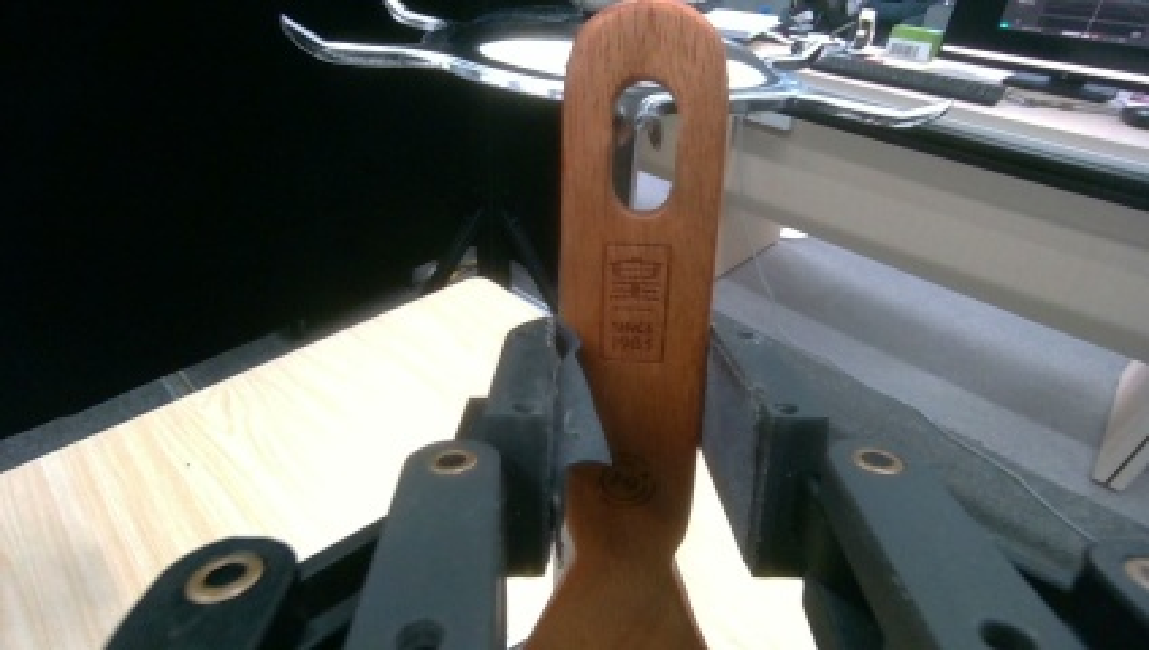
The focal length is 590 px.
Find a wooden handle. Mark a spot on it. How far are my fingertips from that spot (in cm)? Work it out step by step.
Where the fingertips would meet: pixel (620, 358), depth ≈ 11.2 cm
Wooden handle: pixel (635, 266), depth ≈ 9.2 cm
Ahead = object depth - fingertip depth = 9.2 - 11.2 = -2.0 cm
Right of the fingertips ≈ 0.1 cm
Down from the fingertips ≈ -1.6 cm
Straight-line distance = √(ahead² + right² + down²) = √((-2.0)² + 0.1² + (-1.6)²) = 2.6 cm
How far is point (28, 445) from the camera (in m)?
1.197
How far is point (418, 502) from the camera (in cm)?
6.2
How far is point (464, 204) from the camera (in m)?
1.680
